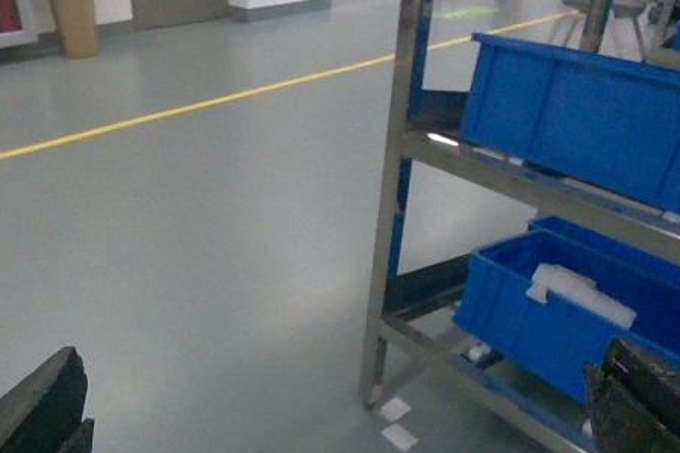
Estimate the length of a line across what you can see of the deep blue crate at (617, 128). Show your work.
True span ≈ 17.4 cm
Opposite edges: (606, 187), (631, 62)
Apparent span = √((631 − 606)² + (187 − 62)²) = 127 px
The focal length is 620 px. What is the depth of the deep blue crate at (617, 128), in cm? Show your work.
Depth = focal length × true span / apparent span = 620 × 17.4 / 127 = 84.9 cm
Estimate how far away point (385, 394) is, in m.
1.483
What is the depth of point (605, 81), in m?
0.854
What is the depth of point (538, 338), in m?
1.138
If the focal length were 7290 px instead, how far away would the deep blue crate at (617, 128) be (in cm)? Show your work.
Depth = focal length × true span / apparent span = 7290 × 17.4 / 127 = 998.8 cm
